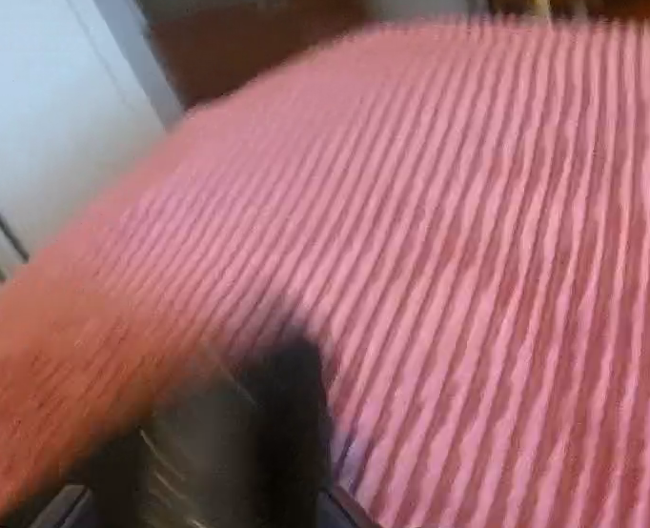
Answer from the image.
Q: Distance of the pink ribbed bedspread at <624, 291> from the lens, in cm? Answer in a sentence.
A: The range from the camera to the pink ribbed bedspread at <624, 291> is 33.4 cm.
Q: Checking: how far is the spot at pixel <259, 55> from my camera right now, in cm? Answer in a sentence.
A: Looking through the camera, the spot at pixel <259, 55> is about 228.7 cm away.
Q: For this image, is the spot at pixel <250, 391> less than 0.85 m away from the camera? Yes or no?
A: Yes
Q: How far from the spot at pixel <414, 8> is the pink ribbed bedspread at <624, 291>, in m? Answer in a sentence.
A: From the pink ribbed bedspread at <624, 291> to the spot at pixel <414, 8> it is 1.775 m.
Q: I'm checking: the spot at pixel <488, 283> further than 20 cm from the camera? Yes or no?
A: Yes
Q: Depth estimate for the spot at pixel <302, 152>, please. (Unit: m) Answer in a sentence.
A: The range from the camera to the spot at pixel <302, 152> is 0.555 m.
